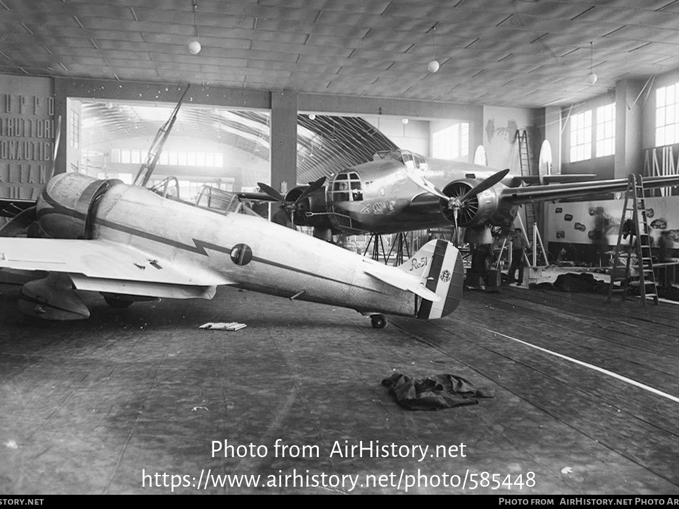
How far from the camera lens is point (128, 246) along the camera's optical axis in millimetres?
7042

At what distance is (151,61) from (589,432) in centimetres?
1485

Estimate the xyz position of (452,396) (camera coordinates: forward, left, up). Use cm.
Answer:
(401, -88, -111)

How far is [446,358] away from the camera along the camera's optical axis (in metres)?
5.45

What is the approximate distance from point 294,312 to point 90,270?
10.7 ft

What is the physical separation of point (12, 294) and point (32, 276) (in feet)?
6.59

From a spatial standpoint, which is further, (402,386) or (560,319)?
(560,319)

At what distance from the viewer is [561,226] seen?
18889 mm

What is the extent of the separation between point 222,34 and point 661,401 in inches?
473

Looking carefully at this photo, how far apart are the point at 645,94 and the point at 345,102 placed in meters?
9.70

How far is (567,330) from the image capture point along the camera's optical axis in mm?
7134

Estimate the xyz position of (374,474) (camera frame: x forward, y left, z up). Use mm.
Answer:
(2750, -185, -1173)

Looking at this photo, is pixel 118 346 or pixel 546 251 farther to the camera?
pixel 546 251

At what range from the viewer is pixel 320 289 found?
6574 mm

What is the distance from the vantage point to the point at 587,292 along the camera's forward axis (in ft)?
39.0

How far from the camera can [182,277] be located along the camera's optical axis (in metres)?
6.63

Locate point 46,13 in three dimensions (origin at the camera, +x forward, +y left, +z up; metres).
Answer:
(11.36, 6.47, 5.33)

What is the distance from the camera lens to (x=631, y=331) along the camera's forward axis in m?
7.14

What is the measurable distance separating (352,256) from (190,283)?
2101 millimetres

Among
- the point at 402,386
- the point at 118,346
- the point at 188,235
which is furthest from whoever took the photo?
the point at 188,235

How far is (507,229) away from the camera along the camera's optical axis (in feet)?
46.1

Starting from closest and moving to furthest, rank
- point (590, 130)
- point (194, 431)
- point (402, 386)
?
point (194, 431)
point (402, 386)
point (590, 130)
